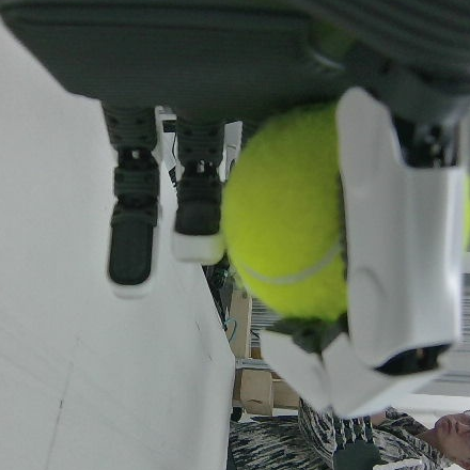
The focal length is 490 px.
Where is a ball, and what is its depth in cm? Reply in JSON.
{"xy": [281, 209], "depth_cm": 11.1}
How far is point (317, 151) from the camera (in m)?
0.102
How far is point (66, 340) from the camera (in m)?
0.469
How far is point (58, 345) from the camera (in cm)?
45.4
